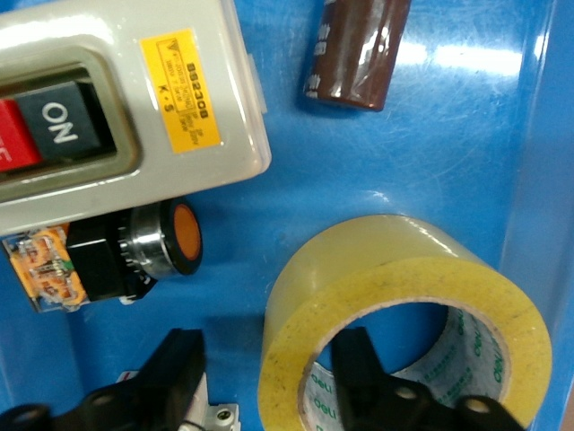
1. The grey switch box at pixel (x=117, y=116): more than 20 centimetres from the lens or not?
No
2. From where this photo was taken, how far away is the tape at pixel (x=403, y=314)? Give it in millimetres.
Roughly 177 millimetres
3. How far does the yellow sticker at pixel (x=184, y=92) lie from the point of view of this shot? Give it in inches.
Roughly 3.7 inches
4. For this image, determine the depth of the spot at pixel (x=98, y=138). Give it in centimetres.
Roughly 9.5 centimetres
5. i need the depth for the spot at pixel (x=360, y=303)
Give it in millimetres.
Roughly 118 millimetres
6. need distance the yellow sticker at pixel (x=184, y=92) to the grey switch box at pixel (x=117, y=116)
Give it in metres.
Roughly 0.019 metres
